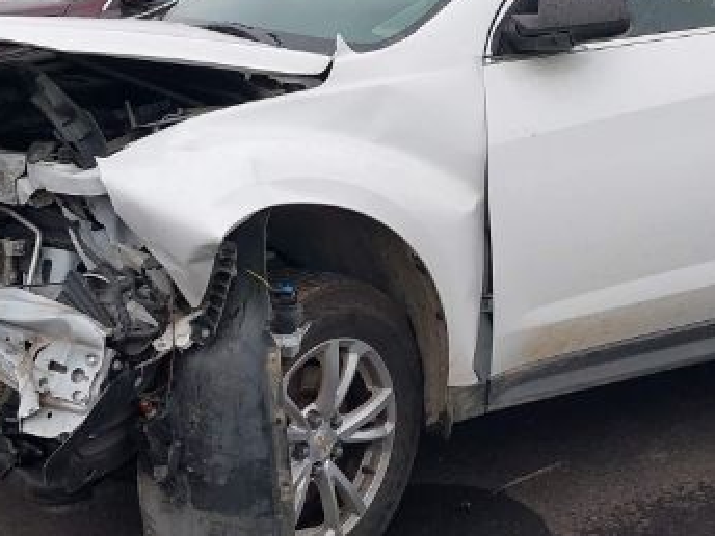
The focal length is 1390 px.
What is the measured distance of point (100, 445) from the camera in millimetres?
3292

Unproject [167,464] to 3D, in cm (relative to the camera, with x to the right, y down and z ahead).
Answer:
(-43, 45, 325)

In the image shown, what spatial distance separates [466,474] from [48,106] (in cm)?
172

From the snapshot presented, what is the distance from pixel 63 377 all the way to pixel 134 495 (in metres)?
1.08

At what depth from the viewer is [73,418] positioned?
322 centimetres

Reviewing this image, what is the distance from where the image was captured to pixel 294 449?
11.3 ft

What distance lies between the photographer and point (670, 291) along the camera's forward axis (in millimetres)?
4007

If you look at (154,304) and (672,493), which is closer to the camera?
(154,304)

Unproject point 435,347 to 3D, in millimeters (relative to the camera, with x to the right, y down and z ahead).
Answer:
(207, 210, 3686)

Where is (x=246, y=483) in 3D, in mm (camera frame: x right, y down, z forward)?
(-250, 486, 3214)

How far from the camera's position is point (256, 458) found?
3.21 metres

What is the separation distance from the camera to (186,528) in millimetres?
3255

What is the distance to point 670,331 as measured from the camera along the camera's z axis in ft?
13.4

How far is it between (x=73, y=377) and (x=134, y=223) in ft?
1.30

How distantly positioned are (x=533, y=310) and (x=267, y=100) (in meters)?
0.94

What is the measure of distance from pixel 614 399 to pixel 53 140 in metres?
2.23

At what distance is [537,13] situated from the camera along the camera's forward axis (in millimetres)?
3697

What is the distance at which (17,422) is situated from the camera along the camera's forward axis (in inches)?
134

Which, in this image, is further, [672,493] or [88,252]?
[672,493]

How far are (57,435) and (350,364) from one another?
0.73m
